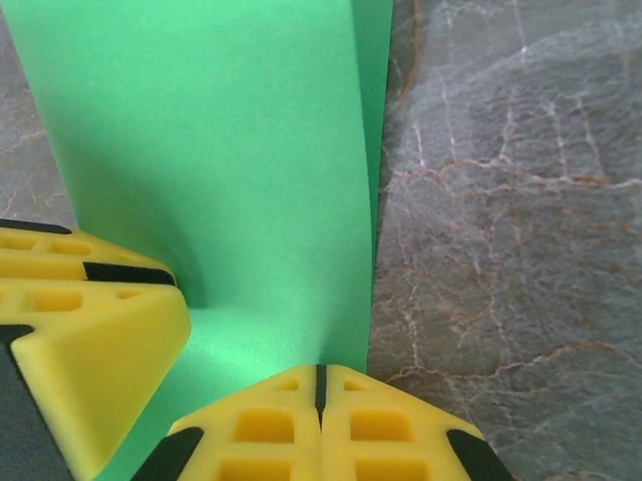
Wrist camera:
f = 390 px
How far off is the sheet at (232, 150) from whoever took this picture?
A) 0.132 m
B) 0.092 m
B
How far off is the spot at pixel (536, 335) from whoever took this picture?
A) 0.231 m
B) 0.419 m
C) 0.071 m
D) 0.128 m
C
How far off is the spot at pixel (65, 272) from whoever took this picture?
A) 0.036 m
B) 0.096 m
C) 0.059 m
B
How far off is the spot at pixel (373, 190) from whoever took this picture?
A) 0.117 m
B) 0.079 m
B
